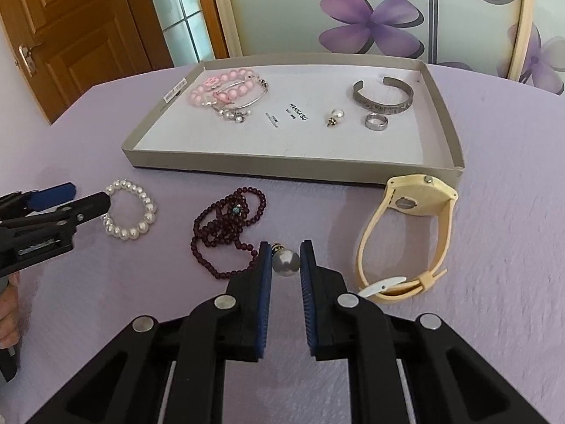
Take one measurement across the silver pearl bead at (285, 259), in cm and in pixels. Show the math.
Actual size ≈ 1.2 cm
Endpoints: (285, 248), (285, 275)
Size in pixels = 275 - 248 = 27 px
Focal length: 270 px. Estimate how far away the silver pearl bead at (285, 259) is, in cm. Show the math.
Depth = focal length · actual size / size in pixels = 270 · 1.2 / 27 = 12.0 cm
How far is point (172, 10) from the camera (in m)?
1.741
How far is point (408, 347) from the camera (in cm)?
6.4
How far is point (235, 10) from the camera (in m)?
0.631
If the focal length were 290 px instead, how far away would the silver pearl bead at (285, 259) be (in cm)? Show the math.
Depth = focal length · actual size / size in pixels = 290 · 1.2 / 27 = 12.9 cm
